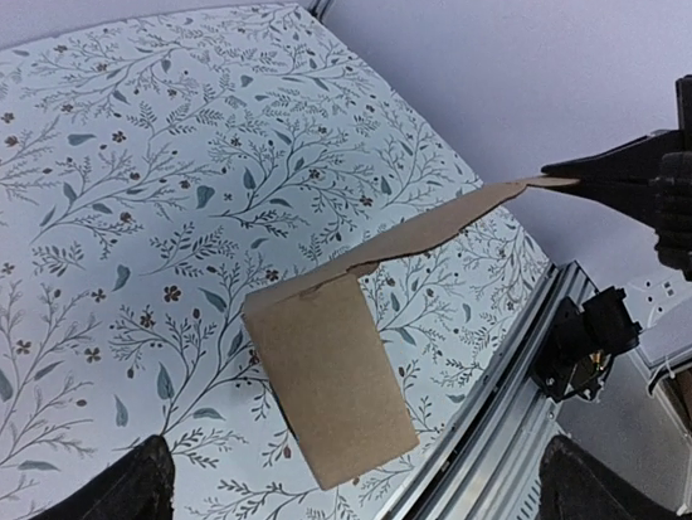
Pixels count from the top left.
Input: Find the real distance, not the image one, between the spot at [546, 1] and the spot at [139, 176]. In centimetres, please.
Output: Approximately 64.3 cm
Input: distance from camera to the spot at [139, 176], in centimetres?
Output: Approximately 41.3 cm
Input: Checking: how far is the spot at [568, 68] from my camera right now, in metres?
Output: Approximately 0.576 m
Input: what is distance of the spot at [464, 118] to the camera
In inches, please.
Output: Approximately 29.1 in
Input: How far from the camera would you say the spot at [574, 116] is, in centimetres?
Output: Approximately 60.5 cm
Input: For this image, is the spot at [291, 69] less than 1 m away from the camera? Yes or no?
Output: Yes
